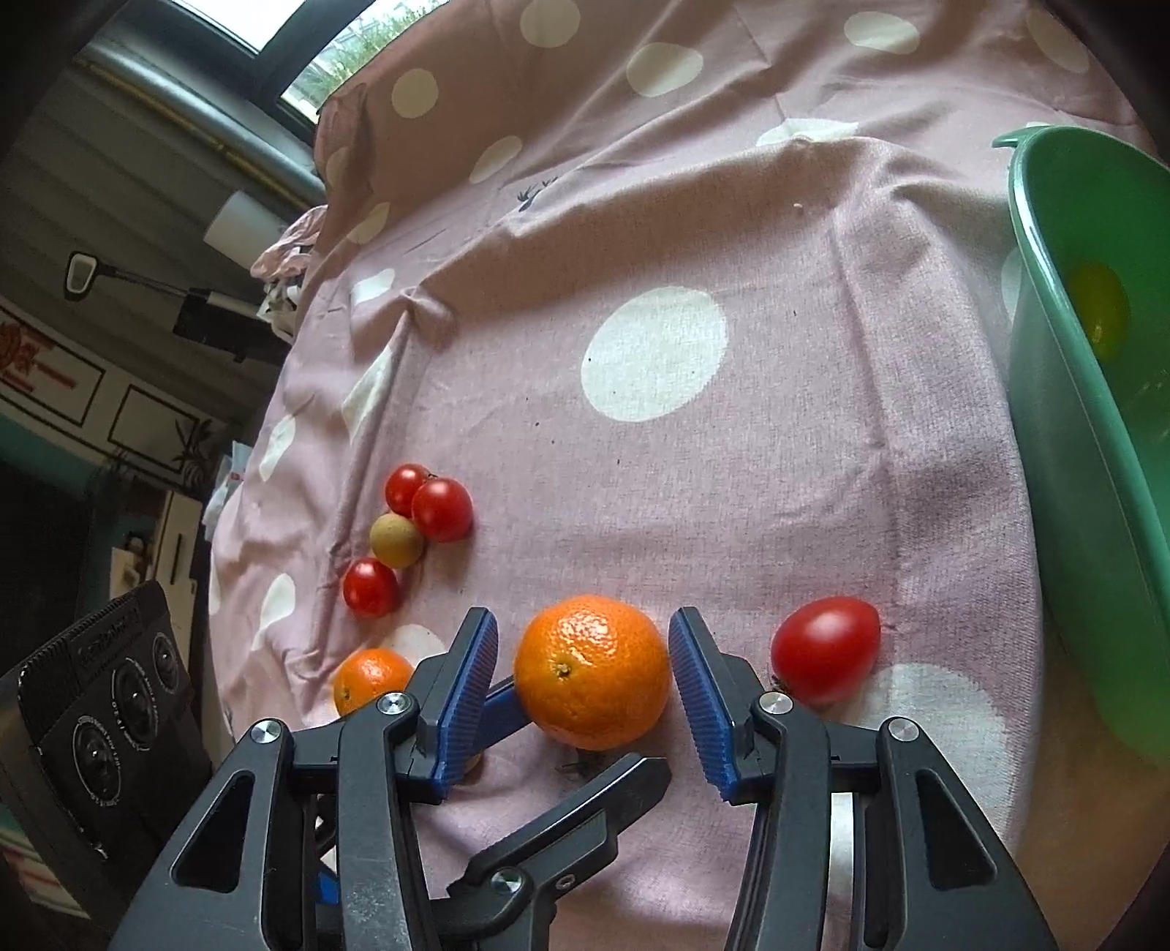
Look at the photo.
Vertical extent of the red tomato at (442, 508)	2.5 centimetres
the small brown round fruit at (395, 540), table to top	2.8 centimetres
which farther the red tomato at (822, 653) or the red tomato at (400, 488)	the red tomato at (400, 488)
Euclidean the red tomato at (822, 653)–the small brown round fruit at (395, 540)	18.2 centimetres
